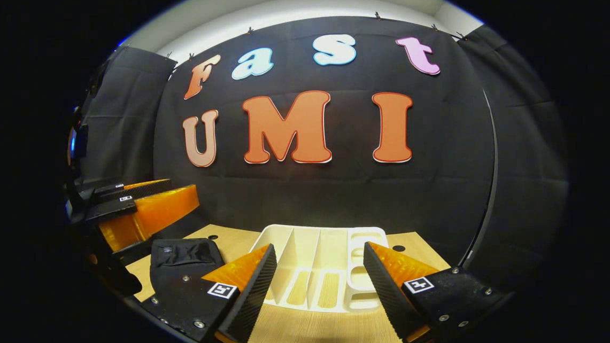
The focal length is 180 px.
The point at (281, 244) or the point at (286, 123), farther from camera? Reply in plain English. My answer is the point at (286, 123).
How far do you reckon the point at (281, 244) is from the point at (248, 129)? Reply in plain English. Roughly 0.490 m.
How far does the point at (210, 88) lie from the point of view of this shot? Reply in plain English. About 0.643 m.
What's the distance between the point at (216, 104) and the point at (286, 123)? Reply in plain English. Straight line: 0.365 m.
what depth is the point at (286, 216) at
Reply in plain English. About 0.703 m from the camera.
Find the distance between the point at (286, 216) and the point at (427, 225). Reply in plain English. Around 0.635 m, point to point.
